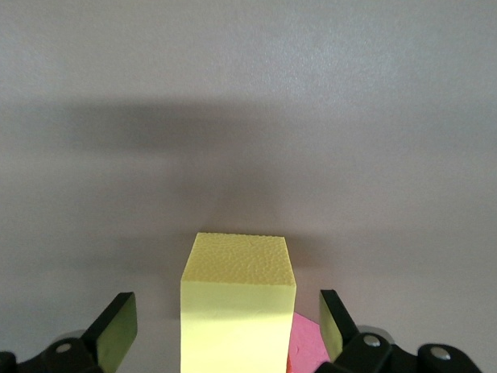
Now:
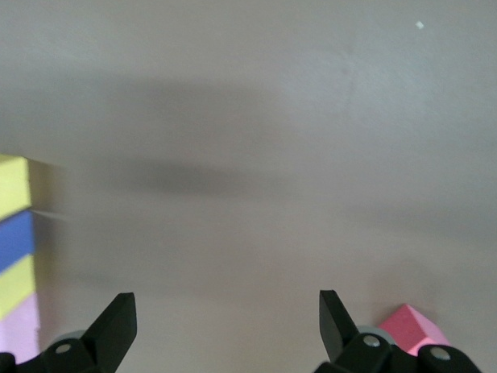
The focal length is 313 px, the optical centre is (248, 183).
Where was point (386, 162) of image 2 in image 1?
[160, 33]
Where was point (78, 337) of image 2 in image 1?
on the gripper
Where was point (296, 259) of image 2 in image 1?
[57, 251]
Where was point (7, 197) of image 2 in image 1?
out of view
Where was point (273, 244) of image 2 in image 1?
[6, 228]
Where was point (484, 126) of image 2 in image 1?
out of view
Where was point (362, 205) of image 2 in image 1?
[142, 129]
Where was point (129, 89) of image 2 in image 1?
out of view
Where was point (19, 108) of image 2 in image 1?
out of view
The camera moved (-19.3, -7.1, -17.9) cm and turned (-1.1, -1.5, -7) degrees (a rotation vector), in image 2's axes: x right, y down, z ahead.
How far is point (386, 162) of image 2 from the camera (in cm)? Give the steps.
Match in image 1: (160, 33)
Lens distortion: small
Without the rotation = (160, 33) rotated by (1.1, 1.5, 7) degrees = (187, 17)
Disparity in x = 187 - 386 = -199 px
Pixels from centre = 187 - 248 = -61 px
Depth = (focal length * move right - pixels from centre * move ahead) / disparity = (313 * (-19.3) - (-61) * (-17.9)) / (-199) = (-6040.9 - 1091.9) / (-199) = -7132.8 / (-199) = 35.8 cm
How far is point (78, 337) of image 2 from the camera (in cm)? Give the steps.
Match in image 1: it moves with the camera, so can't triangulate
Depth: about 11.4 cm
